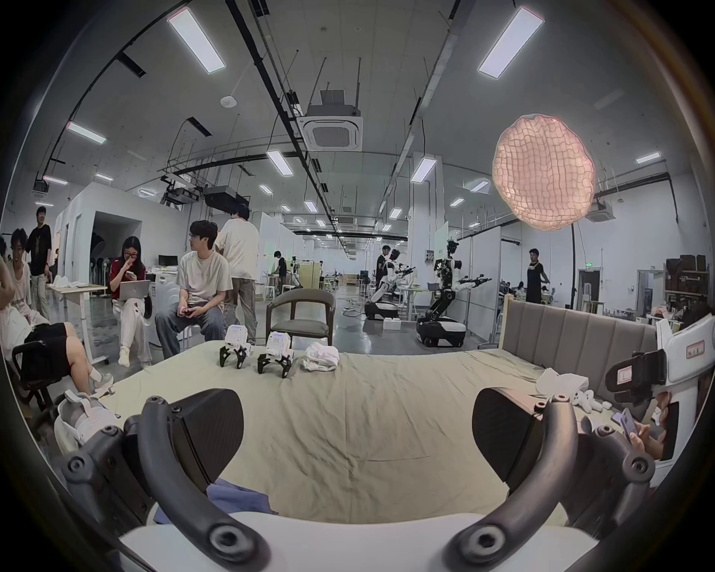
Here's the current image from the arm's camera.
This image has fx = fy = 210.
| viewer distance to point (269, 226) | 6.9 m |
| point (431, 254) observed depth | 5.9 m |
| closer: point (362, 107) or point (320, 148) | Point (320, 148) |
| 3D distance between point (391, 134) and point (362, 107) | 1.3 m |
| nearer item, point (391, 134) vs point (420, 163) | Point (420, 163) |
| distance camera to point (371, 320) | 4.4 m |
